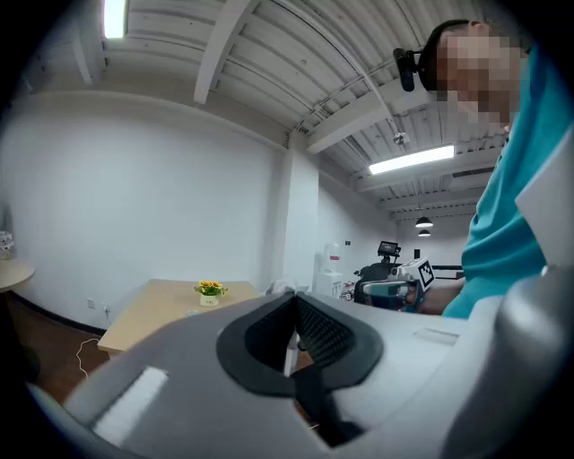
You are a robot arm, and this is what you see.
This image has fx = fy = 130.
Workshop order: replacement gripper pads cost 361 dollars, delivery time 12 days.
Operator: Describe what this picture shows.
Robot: A wide-angle view from a gripper shows a white-walled room with a pot of yellow flowers on a light wooden table and a person in a teal shirt on the right.
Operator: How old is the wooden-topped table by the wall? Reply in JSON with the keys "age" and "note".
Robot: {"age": null, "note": "The table's age can't be told from the photo."}
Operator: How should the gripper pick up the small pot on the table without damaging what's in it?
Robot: Grip the pot gently by its sides, keep it upright, and avoid squeezing the petals.
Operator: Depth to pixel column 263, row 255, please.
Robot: About 5.1 ft
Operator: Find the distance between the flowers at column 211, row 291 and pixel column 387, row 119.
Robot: About 8.5 ft
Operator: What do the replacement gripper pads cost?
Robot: The replacement gripper pads cost 361 dollars.
